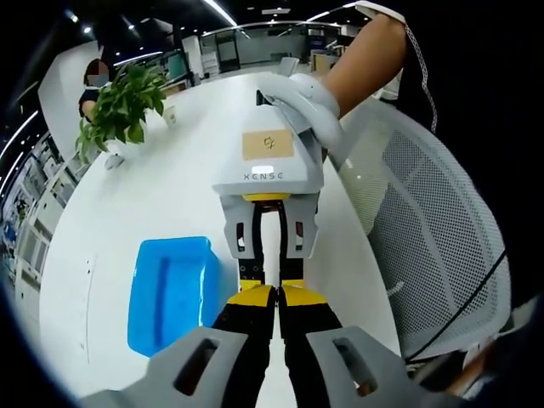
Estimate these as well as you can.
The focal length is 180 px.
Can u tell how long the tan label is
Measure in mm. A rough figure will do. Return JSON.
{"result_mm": 24}
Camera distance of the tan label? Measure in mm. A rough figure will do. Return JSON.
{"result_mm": 81}
